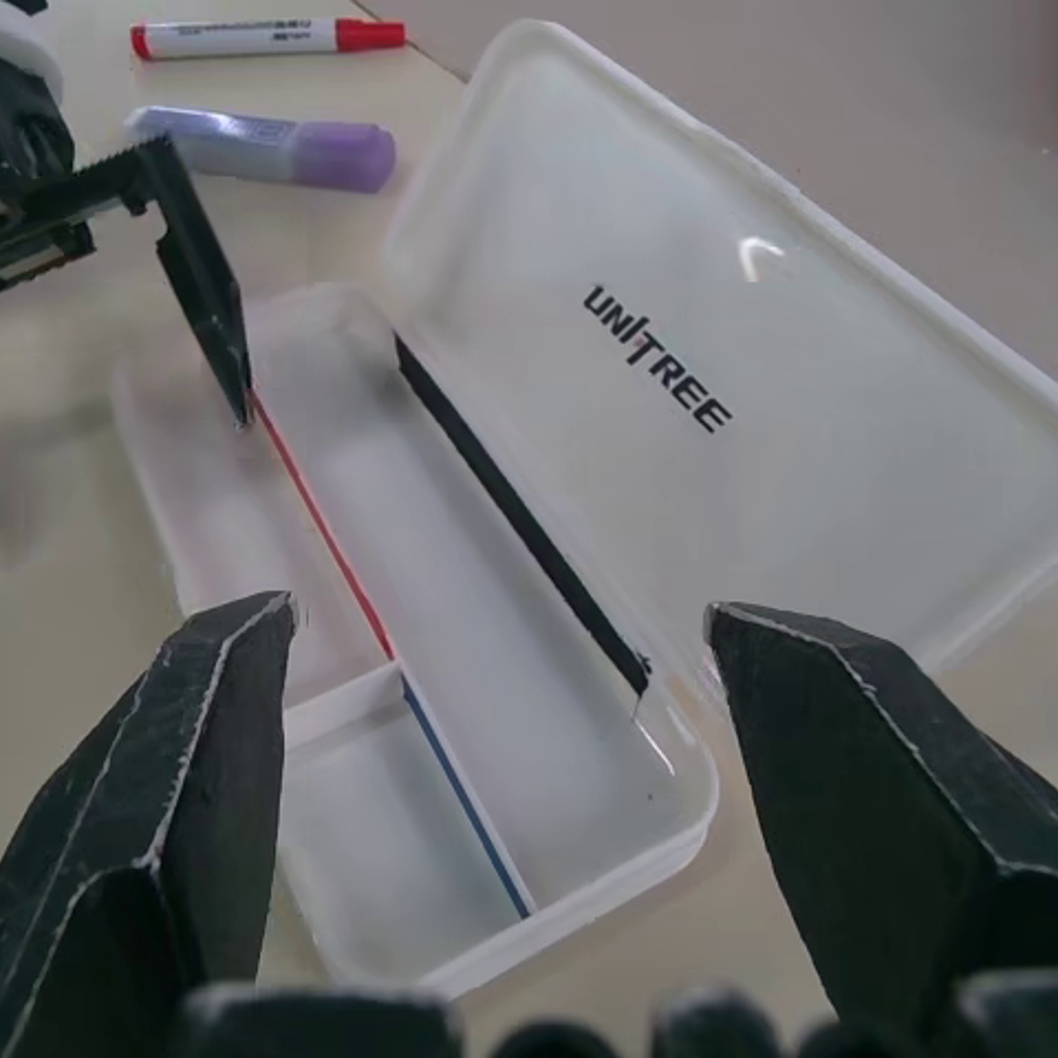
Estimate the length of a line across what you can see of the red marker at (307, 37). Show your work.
Physical span ~ 12.7 cm
Edge pixels: (131, 42), (406, 35)
Span in the image = sqrt((406 - 131)**2 + (42 - 35)**2) = 275 px
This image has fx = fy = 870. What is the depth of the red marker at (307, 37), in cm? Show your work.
Depth = focal length * physical span / span in the image = 870 * 12.7 / 275 = 40.2 cm
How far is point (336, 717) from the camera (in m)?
0.199
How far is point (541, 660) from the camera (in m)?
0.209
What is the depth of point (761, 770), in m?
0.093
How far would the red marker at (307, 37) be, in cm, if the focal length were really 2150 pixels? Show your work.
Depth = focal length * physical span / span in the image = 2150 * 12.7 / 275 = 99.3 cm
